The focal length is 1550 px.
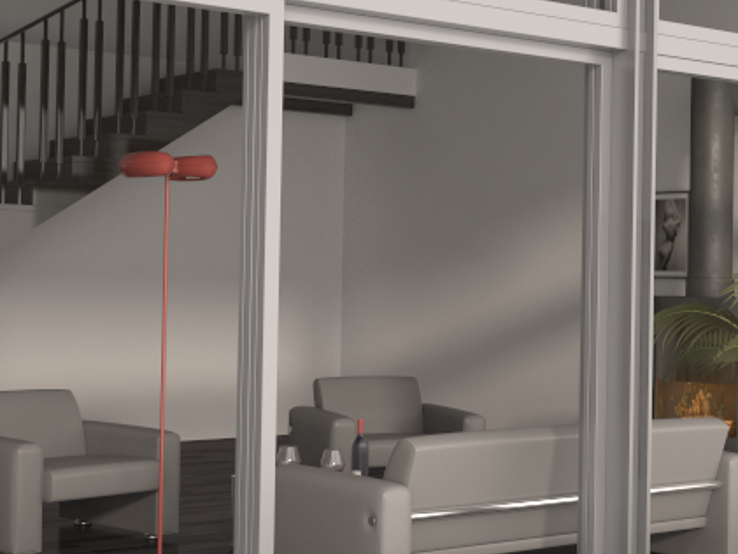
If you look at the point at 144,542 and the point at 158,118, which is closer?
the point at 144,542

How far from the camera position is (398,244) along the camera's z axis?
12659 mm

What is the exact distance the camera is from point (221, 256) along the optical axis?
1265 cm

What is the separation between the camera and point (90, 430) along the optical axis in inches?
323

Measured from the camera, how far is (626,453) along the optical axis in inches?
232

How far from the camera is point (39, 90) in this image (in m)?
11.7

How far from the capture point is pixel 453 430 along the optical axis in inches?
358

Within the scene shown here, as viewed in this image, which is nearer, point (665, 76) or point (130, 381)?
point (665, 76)

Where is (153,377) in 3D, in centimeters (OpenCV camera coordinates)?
(-167, 78, 1232)

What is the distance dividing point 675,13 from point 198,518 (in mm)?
4539

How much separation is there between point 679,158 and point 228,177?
4074mm

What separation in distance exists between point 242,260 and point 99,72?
6167 millimetres

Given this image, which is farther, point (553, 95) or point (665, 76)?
point (553, 95)

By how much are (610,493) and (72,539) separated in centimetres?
310

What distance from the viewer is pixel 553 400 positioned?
1111 cm

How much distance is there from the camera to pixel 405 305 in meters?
12.6

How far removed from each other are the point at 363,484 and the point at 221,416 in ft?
22.3

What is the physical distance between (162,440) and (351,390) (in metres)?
3.33

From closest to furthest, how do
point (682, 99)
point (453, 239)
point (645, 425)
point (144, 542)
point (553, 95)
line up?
point (645, 425), point (144, 542), point (682, 99), point (553, 95), point (453, 239)

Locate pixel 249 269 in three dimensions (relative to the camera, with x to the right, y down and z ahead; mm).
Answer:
(-381, -26, 5068)

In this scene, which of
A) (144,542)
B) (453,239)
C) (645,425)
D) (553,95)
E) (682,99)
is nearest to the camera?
(645,425)

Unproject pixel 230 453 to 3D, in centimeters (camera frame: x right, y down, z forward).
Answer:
(-101, 130, 1164)

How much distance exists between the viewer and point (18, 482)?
285 inches
